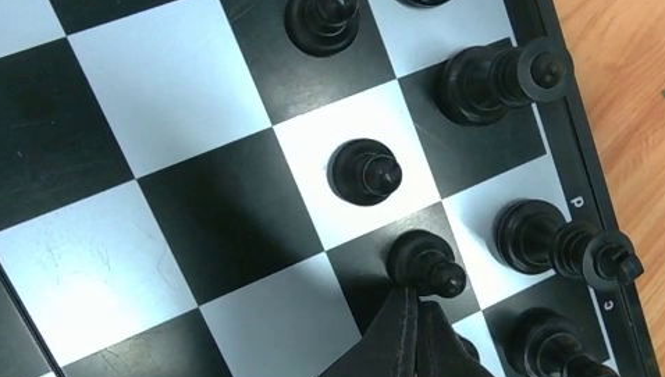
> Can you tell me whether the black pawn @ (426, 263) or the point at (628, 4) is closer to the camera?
The black pawn @ (426, 263).
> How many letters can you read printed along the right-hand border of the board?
Two
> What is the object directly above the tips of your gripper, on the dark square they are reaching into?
A black chess pawn
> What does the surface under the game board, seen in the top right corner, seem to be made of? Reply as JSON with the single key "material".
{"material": "wood or wood-look laminate"}
